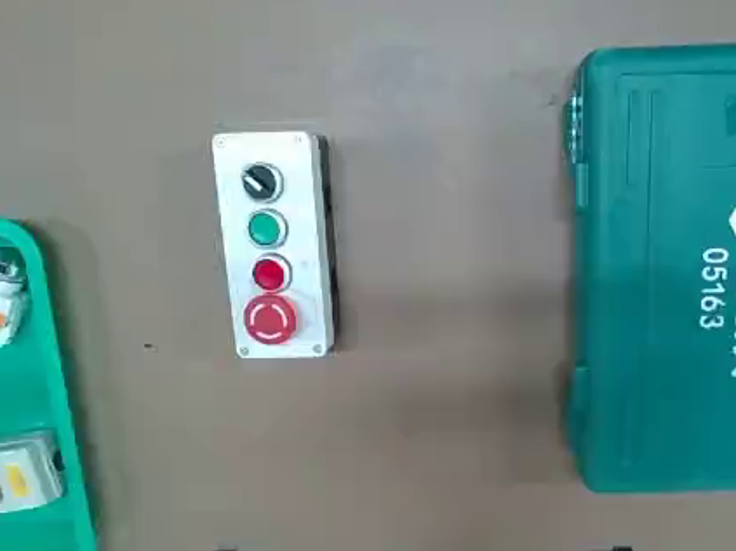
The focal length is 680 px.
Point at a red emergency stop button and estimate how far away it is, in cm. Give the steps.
Position in the image: (270, 320)
Edge pixels: (244, 319), (298, 319)
Span in pixels = 298 - 244 = 54 px
True span ≈ 4.0 cm
Distance = focal length × true span / span in pixels = 680 × 4.0 / 54 = 50.4 cm
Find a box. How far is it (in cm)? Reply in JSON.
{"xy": [270, 244], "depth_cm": 49.4}
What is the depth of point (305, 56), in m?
0.528
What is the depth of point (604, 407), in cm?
53.4
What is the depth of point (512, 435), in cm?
61.7
